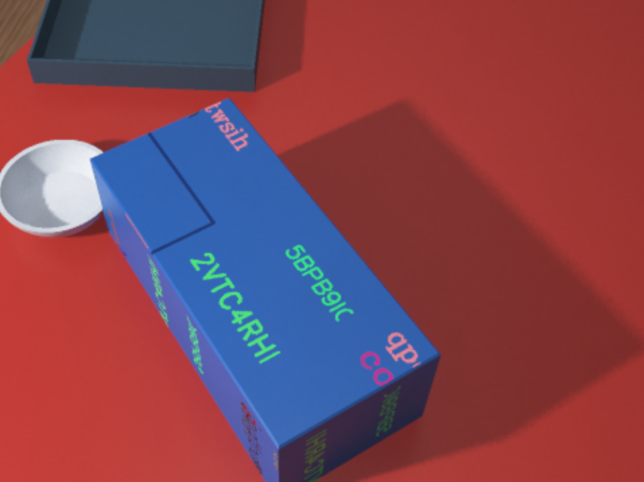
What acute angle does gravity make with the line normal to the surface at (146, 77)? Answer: Approximately 90°.
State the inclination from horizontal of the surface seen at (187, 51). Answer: Approximately 0°.
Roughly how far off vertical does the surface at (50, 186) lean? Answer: Approximately 90°.
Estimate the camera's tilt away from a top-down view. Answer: Approximately 36°.
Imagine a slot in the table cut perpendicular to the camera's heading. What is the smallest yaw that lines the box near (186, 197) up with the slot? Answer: Approximately 57°.
